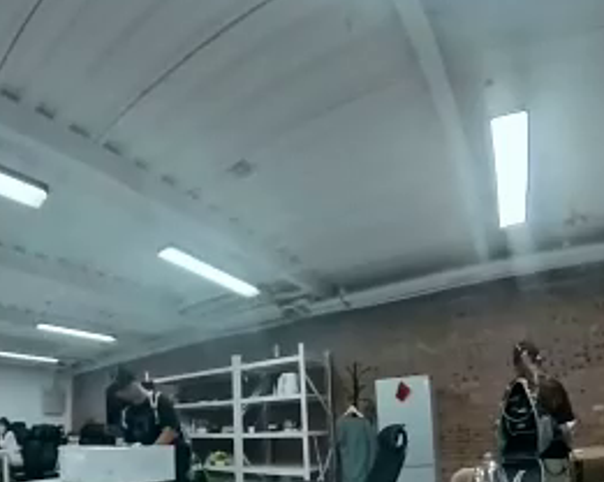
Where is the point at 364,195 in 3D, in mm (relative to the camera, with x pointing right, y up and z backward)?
(491, 367, -2878)

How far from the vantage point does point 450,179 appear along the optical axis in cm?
268.8

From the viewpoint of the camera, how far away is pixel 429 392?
2801 mm

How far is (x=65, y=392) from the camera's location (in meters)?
5.314

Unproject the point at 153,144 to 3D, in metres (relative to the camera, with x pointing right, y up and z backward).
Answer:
(-0.933, 0.653, -2.266)

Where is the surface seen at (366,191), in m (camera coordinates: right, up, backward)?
(0.499, 0.396, -2.821)

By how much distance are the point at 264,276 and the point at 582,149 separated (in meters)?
3.271

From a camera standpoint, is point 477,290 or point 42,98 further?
point 477,290

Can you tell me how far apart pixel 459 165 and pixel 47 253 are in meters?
3.768

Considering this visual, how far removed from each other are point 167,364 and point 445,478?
477.1 cm

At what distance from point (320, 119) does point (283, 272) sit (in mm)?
1767

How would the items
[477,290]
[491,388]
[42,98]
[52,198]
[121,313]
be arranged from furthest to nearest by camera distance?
[121,313]
[477,290]
[491,388]
[52,198]
[42,98]

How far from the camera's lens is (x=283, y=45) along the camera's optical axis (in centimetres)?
175.7

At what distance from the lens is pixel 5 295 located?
3913mm

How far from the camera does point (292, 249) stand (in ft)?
11.922

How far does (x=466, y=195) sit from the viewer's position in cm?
258.3

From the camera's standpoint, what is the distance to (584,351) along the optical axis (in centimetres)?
271.9

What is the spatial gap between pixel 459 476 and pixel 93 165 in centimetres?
254.7

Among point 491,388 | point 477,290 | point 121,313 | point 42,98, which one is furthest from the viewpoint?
point 121,313

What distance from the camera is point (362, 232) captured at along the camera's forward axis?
3.383 m

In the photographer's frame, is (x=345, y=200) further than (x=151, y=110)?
Yes

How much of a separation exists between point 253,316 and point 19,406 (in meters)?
4.739
